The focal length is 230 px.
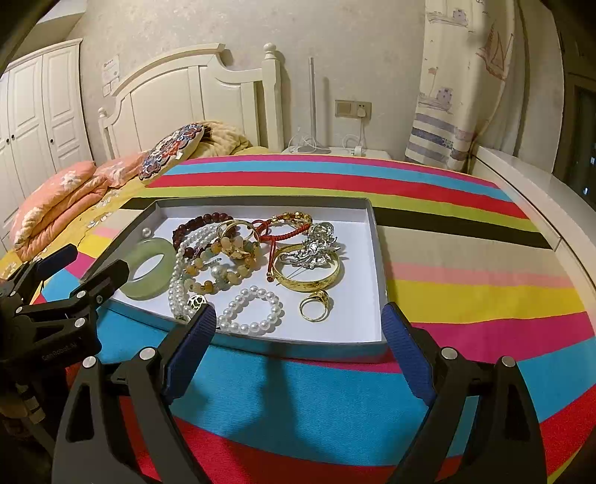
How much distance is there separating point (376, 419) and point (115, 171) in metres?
1.56

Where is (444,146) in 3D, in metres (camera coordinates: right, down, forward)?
(0.512, -0.354, 0.640)

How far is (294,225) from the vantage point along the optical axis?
0.834 feet

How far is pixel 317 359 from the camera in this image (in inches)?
5.39

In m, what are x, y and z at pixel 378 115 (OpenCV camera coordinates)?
(0.379, -0.635, 0.936)

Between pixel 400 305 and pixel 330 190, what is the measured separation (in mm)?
217

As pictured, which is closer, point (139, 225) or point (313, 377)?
point (313, 377)

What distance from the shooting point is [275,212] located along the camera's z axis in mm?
269

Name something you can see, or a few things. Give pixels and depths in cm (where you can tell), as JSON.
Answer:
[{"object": "box", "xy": [373, 239], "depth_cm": 20.3}, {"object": "windowsill", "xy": [522, 178]}, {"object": "pearl bracelet", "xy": [253, 309]}]

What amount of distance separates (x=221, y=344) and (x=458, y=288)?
211mm

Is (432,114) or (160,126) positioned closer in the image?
(432,114)

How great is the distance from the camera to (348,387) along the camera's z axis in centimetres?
12.4

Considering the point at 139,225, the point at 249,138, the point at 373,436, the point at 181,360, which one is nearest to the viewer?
the point at 181,360

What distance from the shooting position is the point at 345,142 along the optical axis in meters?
1.06

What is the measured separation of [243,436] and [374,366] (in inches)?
3.81

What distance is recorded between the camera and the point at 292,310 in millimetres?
172

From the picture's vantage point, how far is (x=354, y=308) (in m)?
0.17

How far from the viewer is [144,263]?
221 millimetres
